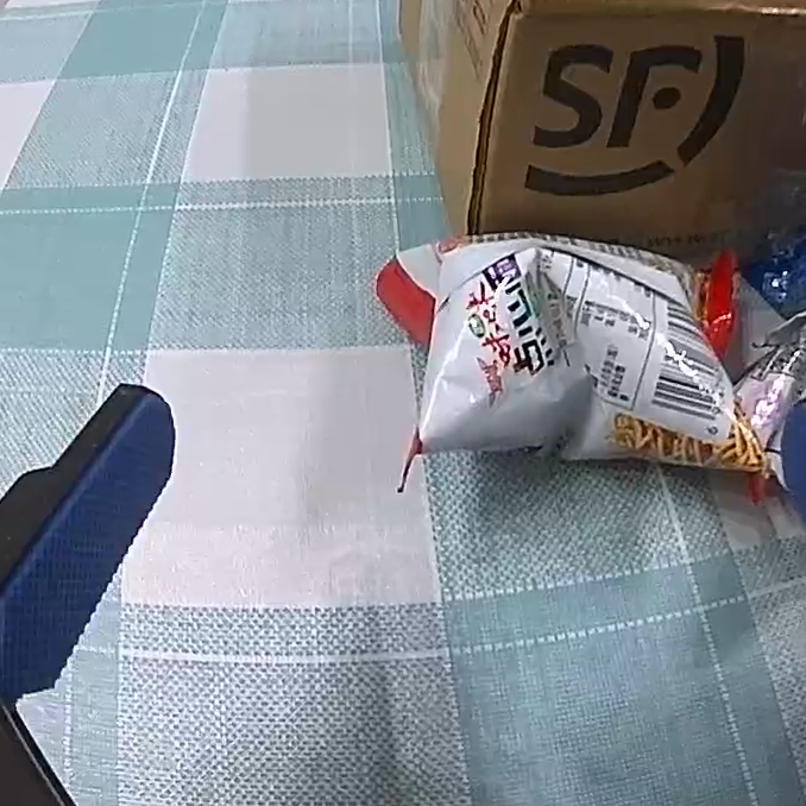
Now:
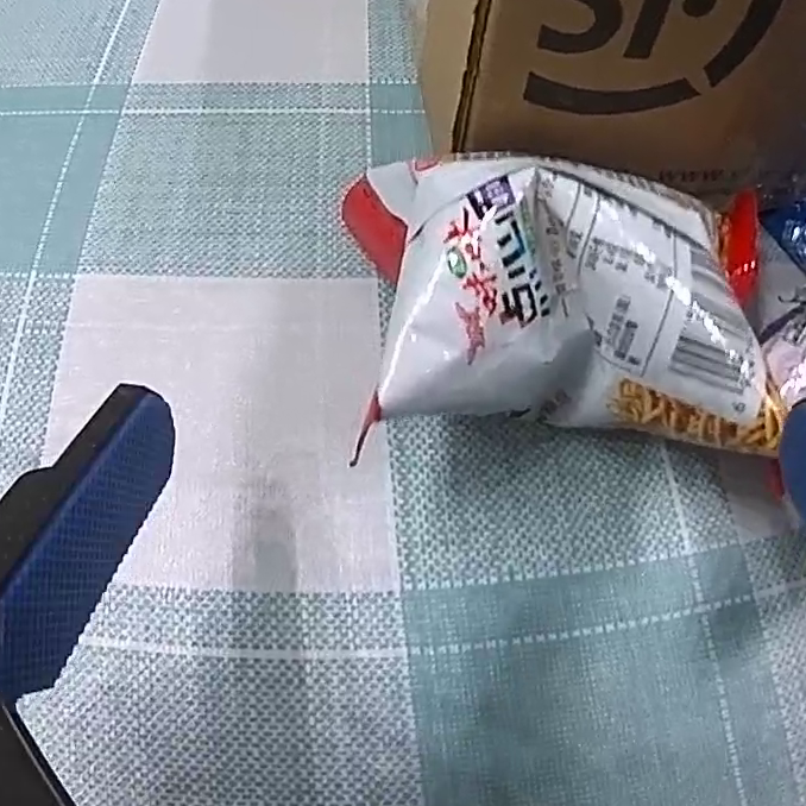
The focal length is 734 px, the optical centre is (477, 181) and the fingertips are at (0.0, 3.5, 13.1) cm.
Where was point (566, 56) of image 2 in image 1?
[558, 150]
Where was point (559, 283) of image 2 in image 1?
[561, 339]
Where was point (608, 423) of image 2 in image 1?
[610, 454]
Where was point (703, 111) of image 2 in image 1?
[677, 186]
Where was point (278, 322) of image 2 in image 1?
[328, 385]
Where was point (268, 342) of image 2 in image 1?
[320, 403]
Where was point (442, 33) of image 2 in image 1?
[454, 134]
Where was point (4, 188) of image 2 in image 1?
[72, 277]
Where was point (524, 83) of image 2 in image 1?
[524, 175]
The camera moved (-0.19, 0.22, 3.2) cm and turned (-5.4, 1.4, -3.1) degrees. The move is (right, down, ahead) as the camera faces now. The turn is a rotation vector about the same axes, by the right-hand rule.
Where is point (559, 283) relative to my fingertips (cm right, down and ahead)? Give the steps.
Same point in image 1: (561, 339)
Lens distortion: small
Without the rotation = (561, 339) rotated by (5.4, -1.4, 3.1) degrees = (535, 271)
Shift in x = 535 - 559 = -24 px
Pixels from centre = 535 - 477 = 58 px
Depth = (focal length * move right - pixels from centre * move ahead) / shift = (734 * (-0.19) - 58 * 3.2) / (-24) = (-139.46 - 185.6) / (-24) = -325.06 / (-24) = 13.5 cm
Right of the camera = (x - centre x) * depth / focal length = (559 - 477) * 13.5 / 734 = 1.5 cm
Down from the camera = (y - centre y) * depth / focal length = (283 - 181) * 13.5 / 734 = 1.9 cm
From the fingertips = (right, down, depth) - fingertips = (1.5, 1.9, 13.5) - (0.0, 3.5, 13.1) = (1.5, -1.6, 0.4) cm
Would the fingertips close on that exact spot? maybe
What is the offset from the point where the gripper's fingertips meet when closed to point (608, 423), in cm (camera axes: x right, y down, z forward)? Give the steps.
Same point in image 1: (610, 454)
Lens distortion: too large to triangulate
Depth ≈ 14.0 cm
Right of the camera ≈ 2.6 cm
Down from the camera ≈ 4.9 cm
From the fingertips = (right, down, depth) - fingertips = (2.6, 4.9, 14.0) - (0.0, 3.5, 13.1) = (2.6, 1.4, 0.9) cm
Would the fingertips close on that exact spot? maybe
